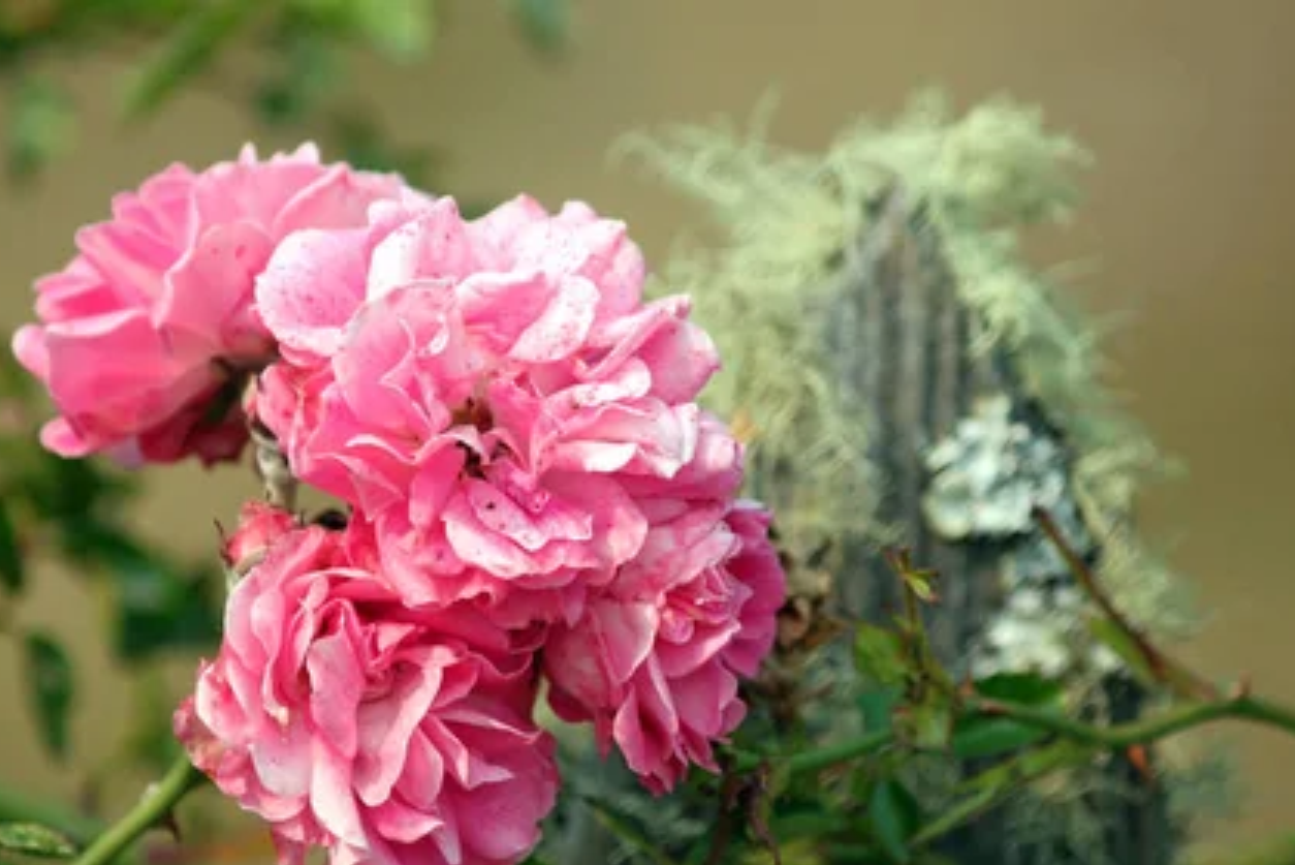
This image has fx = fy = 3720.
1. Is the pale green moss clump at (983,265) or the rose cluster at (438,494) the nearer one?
The rose cluster
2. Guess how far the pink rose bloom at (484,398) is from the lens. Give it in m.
Around 0.487 metres
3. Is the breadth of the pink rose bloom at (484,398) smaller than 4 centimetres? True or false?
False
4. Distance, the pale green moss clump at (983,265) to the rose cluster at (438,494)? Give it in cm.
Around 16.1 centimetres
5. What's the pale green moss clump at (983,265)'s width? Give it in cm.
Around 7.5 centimetres
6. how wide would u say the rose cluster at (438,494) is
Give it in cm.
Around 10.2 centimetres
